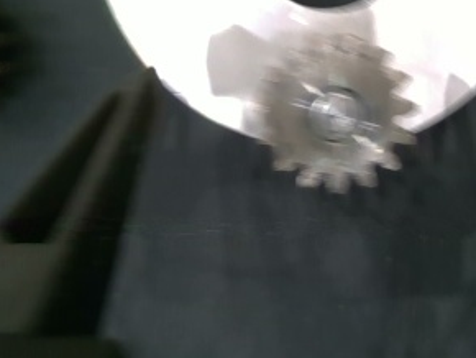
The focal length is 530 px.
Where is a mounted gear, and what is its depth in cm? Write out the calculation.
Position in the image: (330, 104)
Edge pixels: (263, 125), (410, 102)
Size in pixels = sqrt((410 - 263)^2 + (125 - 102)^2) = 149 px
True size: about 3.7 cm
Distance from the camera = focal length * true size / size in pixels = 530 * 3.7 / 149 = 13.2 cm
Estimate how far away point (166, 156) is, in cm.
17.4
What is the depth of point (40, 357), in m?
0.063
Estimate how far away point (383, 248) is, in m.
0.185
